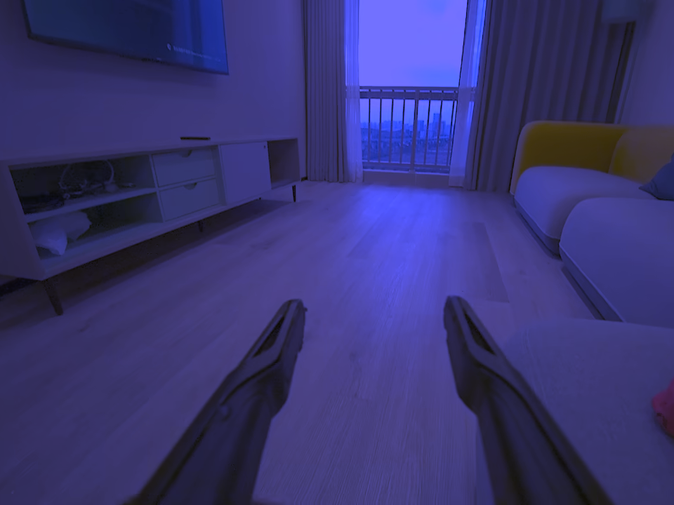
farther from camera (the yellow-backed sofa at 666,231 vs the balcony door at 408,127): balcony door
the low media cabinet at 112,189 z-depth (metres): 1.37
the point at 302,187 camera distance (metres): 3.51
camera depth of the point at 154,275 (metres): 1.51
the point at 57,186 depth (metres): 1.29
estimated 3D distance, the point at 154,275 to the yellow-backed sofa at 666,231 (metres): 1.78
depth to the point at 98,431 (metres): 0.75
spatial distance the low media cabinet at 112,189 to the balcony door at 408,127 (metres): 3.14
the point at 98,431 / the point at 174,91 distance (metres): 1.79
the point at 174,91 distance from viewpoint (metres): 1.98
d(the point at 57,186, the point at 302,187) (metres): 2.35
